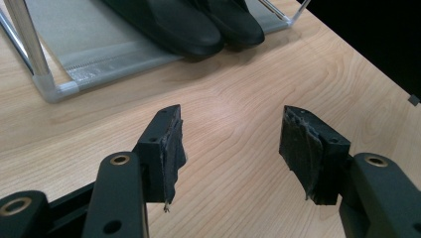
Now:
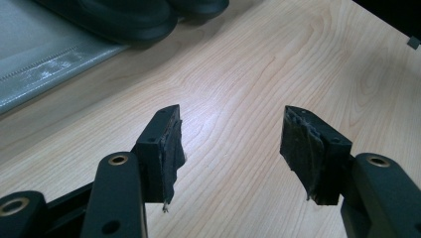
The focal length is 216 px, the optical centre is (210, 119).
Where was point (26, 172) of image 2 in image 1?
[96, 137]
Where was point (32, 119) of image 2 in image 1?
[104, 98]
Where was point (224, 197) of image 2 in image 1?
[247, 192]
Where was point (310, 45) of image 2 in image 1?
[325, 85]
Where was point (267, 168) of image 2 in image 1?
[283, 176]
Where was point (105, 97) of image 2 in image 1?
[159, 93]
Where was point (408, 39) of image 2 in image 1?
[409, 96]
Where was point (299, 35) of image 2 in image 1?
[316, 75]
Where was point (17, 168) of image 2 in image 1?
[90, 132]
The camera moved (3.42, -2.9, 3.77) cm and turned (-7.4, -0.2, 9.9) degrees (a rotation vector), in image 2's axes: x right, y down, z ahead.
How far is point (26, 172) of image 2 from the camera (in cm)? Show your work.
In image 1: (96, 137)
Lens distortion: small
With the camera's turn undone = (96, 137) rotated by (7.4, 0.2, -9.9) degrees = (100, 128)
Parallax in x = 100 - 26 = 74 px
Pixels from centre = 100 - 210 = -110 px
Depth = (focal length × move right - pixels from centre × move ahead) / parallax = (216 × 3.42 - (-110) × 3.77) / 74 = (738.72 - (-414.7)) / 74 = 1153.42 / 74 = 15.6 cm
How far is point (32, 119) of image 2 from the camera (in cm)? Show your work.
In image 1: (104, 98)
Lens distortion: small
With the camera's turn undone = (104, 98) rotated by (7.4, 0.2, -9.9) degrees = (99, 88)
Parallax in x = 99 - 32 = 67 px
Pixels from centre = 99 - 210 = -111 px
Depth = (focal length × move right - pixels from centre × move ahead) / parallax = (216 × 3.42 - (-111) × 3.77) / 67 = (738.72 - (-418.47)) / 67 = 1157.19 / 67 = 17.3 cm
